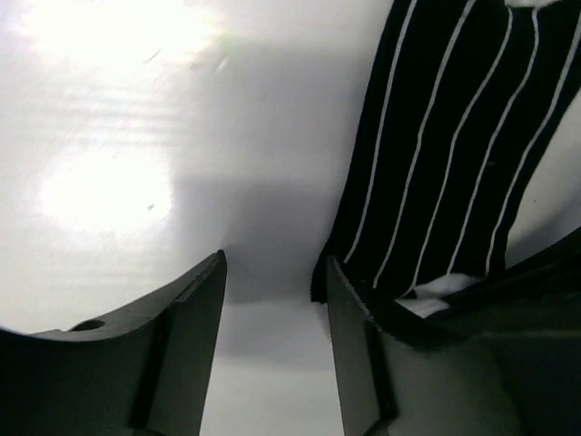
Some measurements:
**How far off is point (51, 146) from whoever took this picture, in cm? Just the number.**
13

**How much is the distance from point (244, 302) to point (301, 409), in cm? Just the number.**
8

**Could you estimate how far point (244, 302) is from the camera, in cm? Just the number.**
16

**I'd like the distance from the camera to point (312, 106). Give it in cm. Just the number.**
14

**what is distance of point (179, 231) to the camera
Give it in cm. Just the number.**
15

